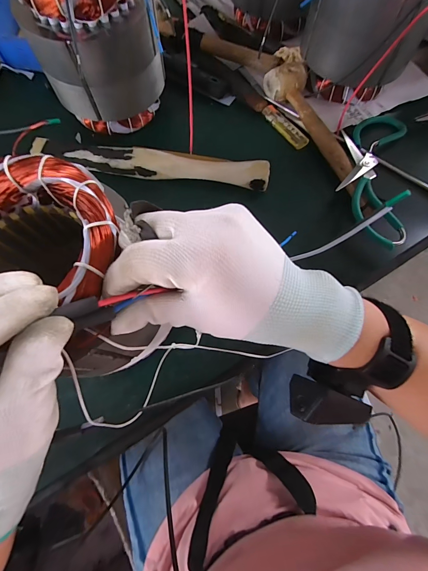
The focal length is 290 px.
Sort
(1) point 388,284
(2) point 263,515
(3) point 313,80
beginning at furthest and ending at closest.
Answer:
(1) point 388,284 → (3) point 313,80 → (2) point 263,515

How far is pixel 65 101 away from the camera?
39.4 cm

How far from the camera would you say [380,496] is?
1.404 ft

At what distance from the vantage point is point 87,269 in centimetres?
17.1

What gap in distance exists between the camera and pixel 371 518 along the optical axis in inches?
14.40

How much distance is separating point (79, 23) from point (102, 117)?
0.099m

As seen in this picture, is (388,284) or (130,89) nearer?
(130,89)

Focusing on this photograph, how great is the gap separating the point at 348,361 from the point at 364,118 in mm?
419

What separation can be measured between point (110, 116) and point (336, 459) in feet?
1.964

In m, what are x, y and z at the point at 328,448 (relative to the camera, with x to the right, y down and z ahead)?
(0.178, 0.254, 0.454)

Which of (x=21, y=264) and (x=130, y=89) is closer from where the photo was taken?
(x=21, y=264)

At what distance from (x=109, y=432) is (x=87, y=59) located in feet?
1.372

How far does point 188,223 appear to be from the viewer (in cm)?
15.7

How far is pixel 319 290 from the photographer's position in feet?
0.667

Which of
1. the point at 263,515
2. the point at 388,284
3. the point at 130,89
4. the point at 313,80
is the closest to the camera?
the point at 263,515

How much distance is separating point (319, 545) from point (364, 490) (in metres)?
0.206

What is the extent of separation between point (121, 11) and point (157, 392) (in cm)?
42.5

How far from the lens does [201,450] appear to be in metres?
0.489

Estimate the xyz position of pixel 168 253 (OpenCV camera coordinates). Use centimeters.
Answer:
(-2.3, -1.6, 14.9)

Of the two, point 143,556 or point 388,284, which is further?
point 388,284

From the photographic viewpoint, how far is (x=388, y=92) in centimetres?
46.6

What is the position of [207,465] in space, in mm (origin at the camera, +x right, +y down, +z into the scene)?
(-11, 290, 471)

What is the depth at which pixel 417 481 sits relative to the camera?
94.4 centimetres
